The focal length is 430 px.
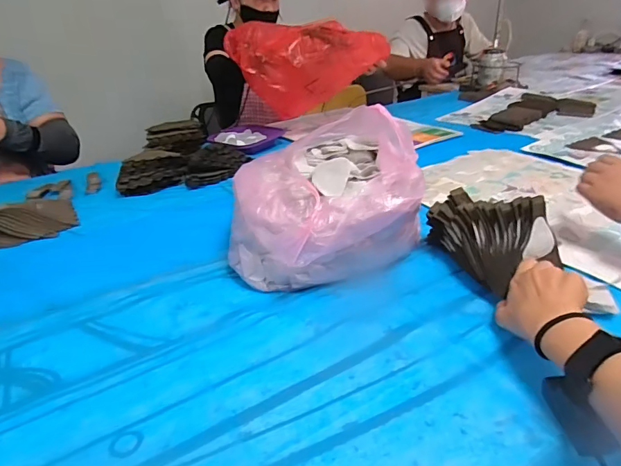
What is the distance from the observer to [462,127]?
4.319 feet

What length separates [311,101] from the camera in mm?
1249

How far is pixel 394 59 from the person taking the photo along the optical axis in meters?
1.913

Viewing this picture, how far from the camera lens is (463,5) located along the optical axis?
6.389 feet

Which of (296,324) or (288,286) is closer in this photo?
(296,324)

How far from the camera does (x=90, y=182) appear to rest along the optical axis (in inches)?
44.05

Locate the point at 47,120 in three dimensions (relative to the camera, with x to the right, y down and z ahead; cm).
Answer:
(-83.5, -35.7, 137.2)

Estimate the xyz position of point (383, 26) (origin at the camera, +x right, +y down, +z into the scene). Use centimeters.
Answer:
(35.5, -100.2, 210.1)

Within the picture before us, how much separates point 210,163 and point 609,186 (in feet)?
2.649

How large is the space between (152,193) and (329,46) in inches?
24.56

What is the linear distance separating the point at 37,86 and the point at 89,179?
0.489 meters

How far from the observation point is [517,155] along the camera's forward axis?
1046 millimetres

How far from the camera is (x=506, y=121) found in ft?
4.186

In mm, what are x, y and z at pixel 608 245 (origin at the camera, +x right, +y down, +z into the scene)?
(457, 19, 664)

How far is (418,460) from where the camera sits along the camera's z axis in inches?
15.13

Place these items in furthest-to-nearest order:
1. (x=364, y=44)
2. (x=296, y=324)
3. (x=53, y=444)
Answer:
(x=364, y=44)
(x=296, y=324)
(x=53, y=444)

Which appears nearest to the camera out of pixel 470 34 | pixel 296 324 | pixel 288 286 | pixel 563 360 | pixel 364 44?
pixel 563 360

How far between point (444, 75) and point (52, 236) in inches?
56.51

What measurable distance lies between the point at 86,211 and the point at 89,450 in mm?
655

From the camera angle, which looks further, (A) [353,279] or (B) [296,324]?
(A) [353,279]

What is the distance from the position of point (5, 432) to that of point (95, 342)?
5.25 inches

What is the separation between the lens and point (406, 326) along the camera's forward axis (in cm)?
53.0

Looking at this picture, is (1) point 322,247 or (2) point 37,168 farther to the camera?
(2) point 37,168
